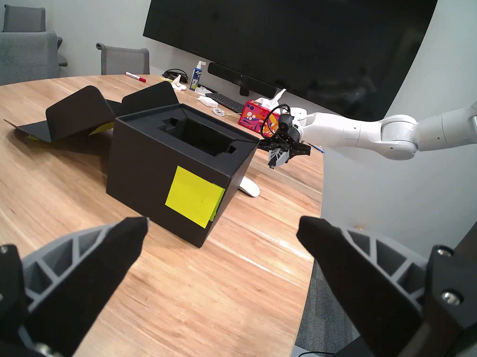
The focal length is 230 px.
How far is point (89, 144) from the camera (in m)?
0.534
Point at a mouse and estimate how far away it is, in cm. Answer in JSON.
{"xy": [249, 187], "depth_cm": 59.5}
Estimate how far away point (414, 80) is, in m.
1.158
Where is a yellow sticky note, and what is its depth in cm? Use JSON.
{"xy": [195, 197], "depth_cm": 34.8}
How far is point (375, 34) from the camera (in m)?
1.088
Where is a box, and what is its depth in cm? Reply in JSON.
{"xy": [171, 148], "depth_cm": 33.4}
